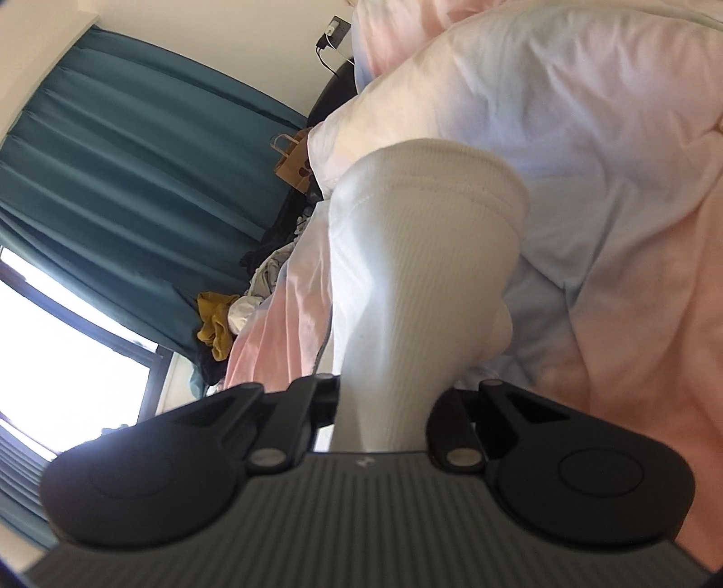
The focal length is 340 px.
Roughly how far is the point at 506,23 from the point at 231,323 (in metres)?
1.184

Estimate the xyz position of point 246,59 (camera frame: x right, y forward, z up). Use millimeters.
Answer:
(-662, 1475, 1222)

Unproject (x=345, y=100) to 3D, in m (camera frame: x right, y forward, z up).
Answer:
(-0.098, 1.386, 0.826)

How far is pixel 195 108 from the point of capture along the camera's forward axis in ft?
5.122

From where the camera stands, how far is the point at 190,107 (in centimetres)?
154.8

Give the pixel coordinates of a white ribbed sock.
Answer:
(420,271)

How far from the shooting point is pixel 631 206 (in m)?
0.147

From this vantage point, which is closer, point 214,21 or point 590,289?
point 590,289

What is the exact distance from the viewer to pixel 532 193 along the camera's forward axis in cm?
22.1

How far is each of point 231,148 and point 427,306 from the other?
1901 millimetres

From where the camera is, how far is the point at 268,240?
5.255ft

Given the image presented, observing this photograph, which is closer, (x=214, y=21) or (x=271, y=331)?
(x=271, y=331)

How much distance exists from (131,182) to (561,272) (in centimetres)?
186.9

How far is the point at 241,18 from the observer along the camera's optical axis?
3.887 feet

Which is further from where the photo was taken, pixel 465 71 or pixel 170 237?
pixel 170 237

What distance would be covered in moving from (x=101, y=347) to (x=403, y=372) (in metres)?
2.040

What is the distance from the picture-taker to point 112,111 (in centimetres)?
131.3

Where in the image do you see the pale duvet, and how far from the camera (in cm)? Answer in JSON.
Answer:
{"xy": [588, 181], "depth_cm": 18.3}

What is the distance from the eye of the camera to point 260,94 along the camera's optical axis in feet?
5.668
